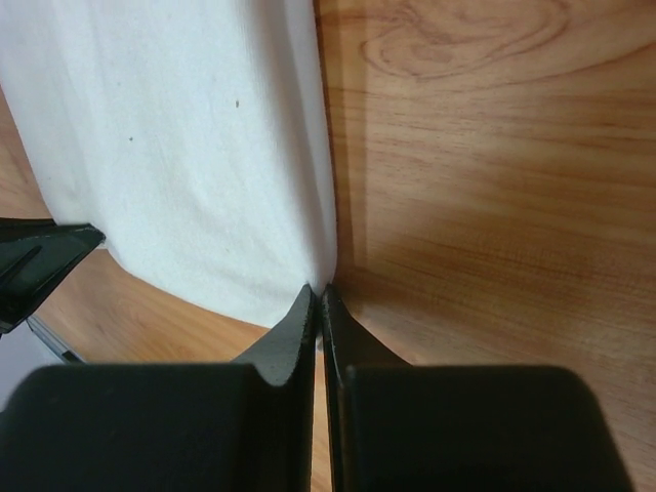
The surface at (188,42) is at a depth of 130 mm.
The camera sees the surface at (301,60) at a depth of 110 mm.
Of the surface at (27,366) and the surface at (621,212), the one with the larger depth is the surface at (27,366).
